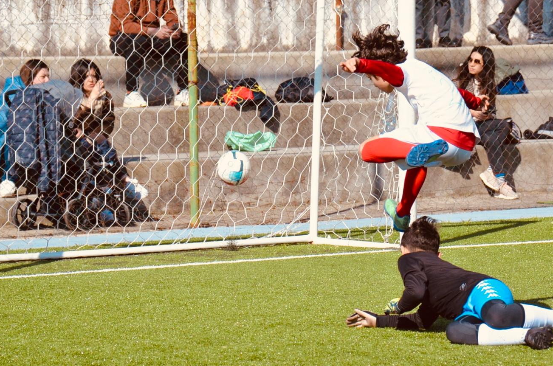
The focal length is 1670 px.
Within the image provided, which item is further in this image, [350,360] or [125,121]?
[125,121]

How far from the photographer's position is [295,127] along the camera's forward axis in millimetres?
20362

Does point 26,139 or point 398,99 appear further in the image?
point 26,139

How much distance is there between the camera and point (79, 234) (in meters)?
16.0

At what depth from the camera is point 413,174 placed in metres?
11.0

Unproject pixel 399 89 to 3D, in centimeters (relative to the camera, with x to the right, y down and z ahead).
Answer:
(77, -59, 1044)

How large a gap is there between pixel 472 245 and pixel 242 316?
5083 millimetres

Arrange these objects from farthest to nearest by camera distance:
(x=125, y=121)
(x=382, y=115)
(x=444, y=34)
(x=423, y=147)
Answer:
(x=444, y=34)
(x=125, y=121)
(x=382, y=115)
(x=423, y=147)

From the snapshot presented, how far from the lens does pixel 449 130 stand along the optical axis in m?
10.2

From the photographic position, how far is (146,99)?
18957 millimetres

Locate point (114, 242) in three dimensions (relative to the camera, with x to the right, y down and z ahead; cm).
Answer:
(-148, 54, 1519)

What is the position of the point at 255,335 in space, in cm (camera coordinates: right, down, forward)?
(-11, 76, 831)

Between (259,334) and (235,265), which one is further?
(235,265)

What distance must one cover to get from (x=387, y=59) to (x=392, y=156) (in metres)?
1.01

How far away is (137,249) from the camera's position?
562 inches

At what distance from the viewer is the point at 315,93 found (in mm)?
14683

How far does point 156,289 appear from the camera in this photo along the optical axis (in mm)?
11020

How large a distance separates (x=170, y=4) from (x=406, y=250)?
1019cm

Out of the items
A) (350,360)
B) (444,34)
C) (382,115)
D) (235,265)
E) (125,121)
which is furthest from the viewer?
(444,34)

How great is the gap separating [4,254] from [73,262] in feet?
3.17

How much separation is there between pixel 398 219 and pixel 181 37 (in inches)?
315

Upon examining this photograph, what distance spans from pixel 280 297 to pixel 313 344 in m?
2.29

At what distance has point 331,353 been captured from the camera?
298 inches
